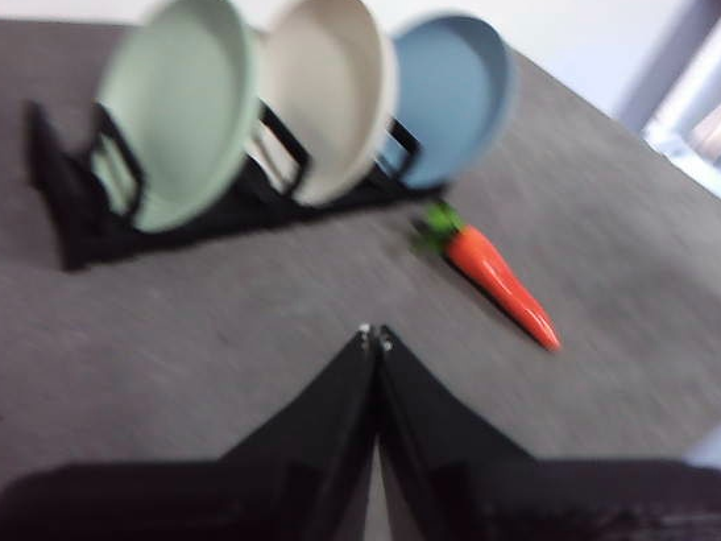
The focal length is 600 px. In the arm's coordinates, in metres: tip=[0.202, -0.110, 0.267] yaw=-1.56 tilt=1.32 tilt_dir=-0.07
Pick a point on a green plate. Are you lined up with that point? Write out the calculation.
Green plate: at (178, 82)
Going straight down, the gripper lands: below the image
Error right in the image ≈ -0.128 m
Error up in the image ≈ 0.391 m
Image right, in the arm's axes = (cos(yaw), sin(yaw)) = (cos(-1.56), sin(-1.56)) = (0.011, -1.000)
Image up, in the arm's axes = (-sin(yaw), cos(yaw)) = (1.000, 0.011)
Move = error right * image right + error up * image up = -0.128 * (0.011, -1.000) + 0.391 * (1.000, 0.011) = (0.390, 0.132) m
Goal = tip + move = (0.202, -0.110) + (0.390, 0.132) = (0.592, 0.022) m
Length of the move = sqrt(0.390^2 + 0.132^2) = 0.412 m
Lined up (within 0.02 m)? 0.412 >= 0.02, so no
